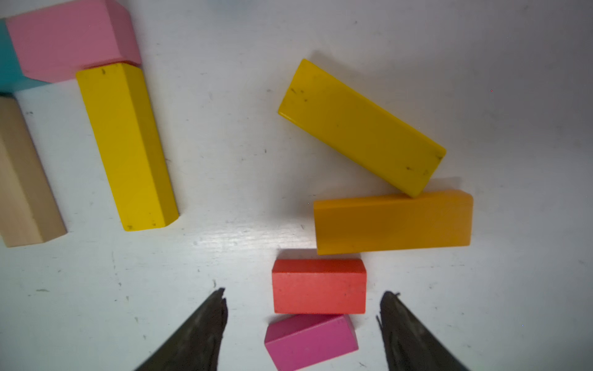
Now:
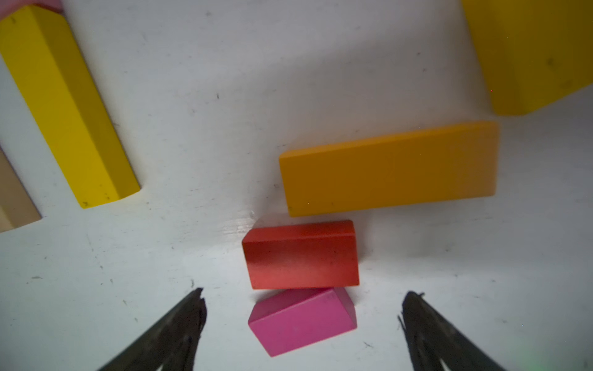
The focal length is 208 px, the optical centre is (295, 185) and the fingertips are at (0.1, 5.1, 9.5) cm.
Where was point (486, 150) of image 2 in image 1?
[465, 217]
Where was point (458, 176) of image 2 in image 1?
[445, 233]
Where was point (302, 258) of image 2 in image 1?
[322, 288]
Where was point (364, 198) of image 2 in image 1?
[377, 246]
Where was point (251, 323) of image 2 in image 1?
[267, 342]
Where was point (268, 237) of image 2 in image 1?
[294, 269]
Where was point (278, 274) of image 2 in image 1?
[299, 300]
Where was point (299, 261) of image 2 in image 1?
[318, 290]
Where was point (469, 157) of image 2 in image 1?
[453, 221]
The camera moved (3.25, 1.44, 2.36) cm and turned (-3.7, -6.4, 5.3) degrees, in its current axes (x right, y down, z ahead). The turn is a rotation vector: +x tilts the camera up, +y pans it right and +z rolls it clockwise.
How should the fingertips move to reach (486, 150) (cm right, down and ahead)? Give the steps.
Same point in image 1: (465, 217)
Lens distortion: small, but non-square pixels can throw off triangulation
Estimated depth ≈ 8.2 cm
Right of the camera = (x − centre x) × depth / focal length = (486 − 295) × 8.2 / 208 = 7.5 cm
Down from the camera = (y − centre y) × depth / focal length = (150 − 185) × 8.2 / 208 = -1.4 cm
Offset = (right, down, depth) − fingertips = (7.5, -1.4, 8.2) − (0.1, 5.1, 9.5) = (7.4, -6.5, -1.3) cm
Between the fingers? no
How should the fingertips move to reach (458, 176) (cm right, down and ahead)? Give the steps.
Same point in image 1: (445, 233)
Lens distortion: small, but non-square pixels can throw off triangulation
Estimated depth ≈ 8.7 cm
Right of the camera = (x − centre x) × depth / focal length = (458 − 295) × 8.7 / 208 = 6.8 cm
Down from the camera = (y − centre y) × depth / focal length = (176 − 185) × 8.7 / 208 = -0.4 cm
Offset = (right, down, depth) − fingertips = (6.8, -0.4, 8.7) − (0.1, 5.1, 9.5) = (6.7, -5.5, -0.8) cm
Between the fingers? no
